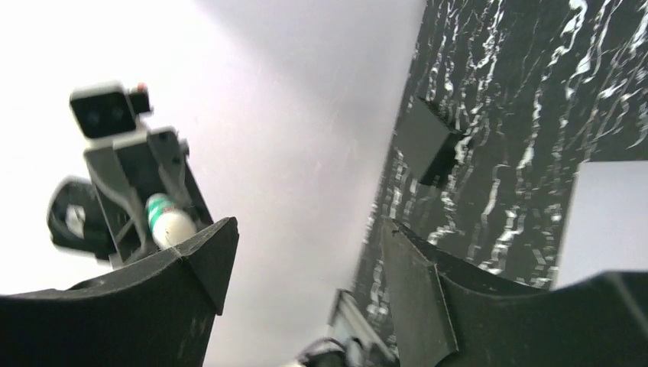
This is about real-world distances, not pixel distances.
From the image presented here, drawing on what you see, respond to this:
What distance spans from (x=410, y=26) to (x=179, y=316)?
86.0 cm

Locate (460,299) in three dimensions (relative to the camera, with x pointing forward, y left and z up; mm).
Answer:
(67, -28, -23)

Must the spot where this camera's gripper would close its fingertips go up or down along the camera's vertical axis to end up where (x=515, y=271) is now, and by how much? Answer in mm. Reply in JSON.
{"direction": "down", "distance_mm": 78}

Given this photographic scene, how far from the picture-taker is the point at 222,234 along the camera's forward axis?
0.127 meters

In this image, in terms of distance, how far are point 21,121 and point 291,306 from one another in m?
0.669

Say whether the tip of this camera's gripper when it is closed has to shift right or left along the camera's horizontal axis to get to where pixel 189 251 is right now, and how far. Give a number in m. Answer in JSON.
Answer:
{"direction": "left", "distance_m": 0.033}

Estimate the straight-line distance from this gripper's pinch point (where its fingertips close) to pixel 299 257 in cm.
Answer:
66.0

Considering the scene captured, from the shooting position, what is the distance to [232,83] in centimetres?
70.7

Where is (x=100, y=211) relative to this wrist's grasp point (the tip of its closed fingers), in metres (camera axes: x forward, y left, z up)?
(0.161, 0.204, -0.006)

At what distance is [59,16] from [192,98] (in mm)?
269

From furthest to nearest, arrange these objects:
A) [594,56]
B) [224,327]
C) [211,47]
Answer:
[224,327] → [211,47] → [594,56]

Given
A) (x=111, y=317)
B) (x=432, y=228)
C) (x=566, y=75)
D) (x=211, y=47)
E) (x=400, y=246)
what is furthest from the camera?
(x=211, y=47)

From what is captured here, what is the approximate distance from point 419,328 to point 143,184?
0.247 metres

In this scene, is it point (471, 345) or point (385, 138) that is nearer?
point (471, 345)

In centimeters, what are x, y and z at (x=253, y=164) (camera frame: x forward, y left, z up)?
(73.7, 15.8, 4.9)

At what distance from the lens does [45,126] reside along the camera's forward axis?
2.062 feet

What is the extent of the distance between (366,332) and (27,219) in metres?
0.702

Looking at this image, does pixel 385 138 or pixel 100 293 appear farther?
pixel 385 138

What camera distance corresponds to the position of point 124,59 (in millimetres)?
650

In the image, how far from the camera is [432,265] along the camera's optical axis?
8.8 centimetres

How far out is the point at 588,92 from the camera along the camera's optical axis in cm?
34.0

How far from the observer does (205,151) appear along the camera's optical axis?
70.5cm

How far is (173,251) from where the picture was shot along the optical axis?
0.102 meters

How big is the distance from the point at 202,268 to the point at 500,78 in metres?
0.495

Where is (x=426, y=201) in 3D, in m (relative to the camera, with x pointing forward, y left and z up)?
(0.569, -0.176, -0.025)

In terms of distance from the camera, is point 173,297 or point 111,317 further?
point 173,297

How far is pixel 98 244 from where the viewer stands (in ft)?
1.045
